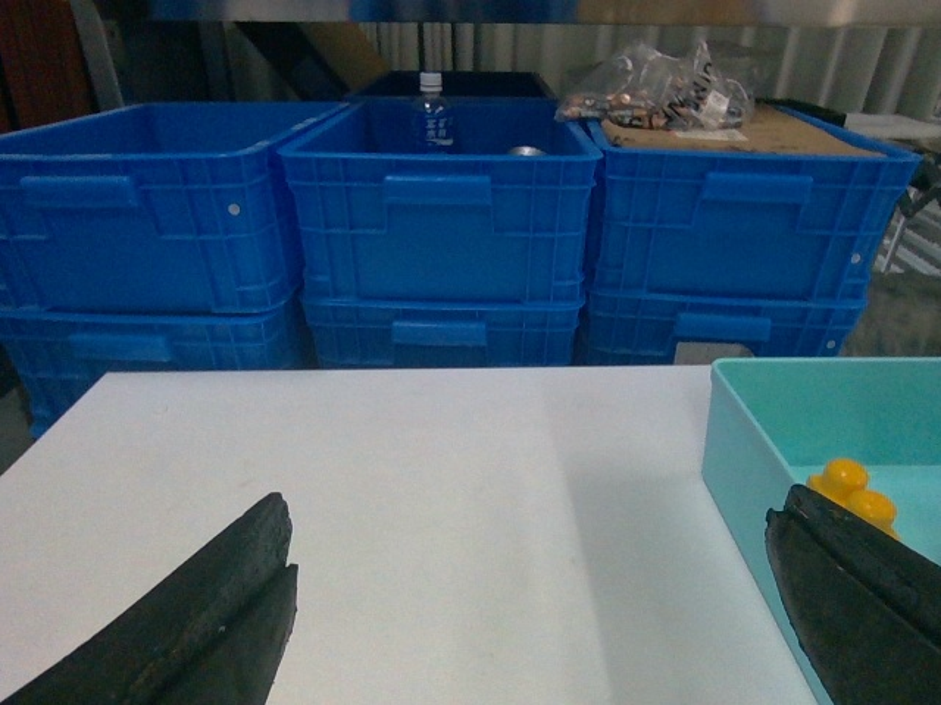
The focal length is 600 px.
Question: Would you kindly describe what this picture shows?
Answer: A white work surface with a teal bin holding orange-yellow objects on the right, a row of stacked blue crates behind it, and two dark gripper fingers in the foreground.

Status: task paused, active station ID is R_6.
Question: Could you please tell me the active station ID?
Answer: R_6

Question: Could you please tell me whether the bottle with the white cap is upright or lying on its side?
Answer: It is upright.

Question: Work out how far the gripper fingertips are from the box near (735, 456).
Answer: 35.2 centimetres

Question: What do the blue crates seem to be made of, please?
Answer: The blue crates seem to be made of plastic.

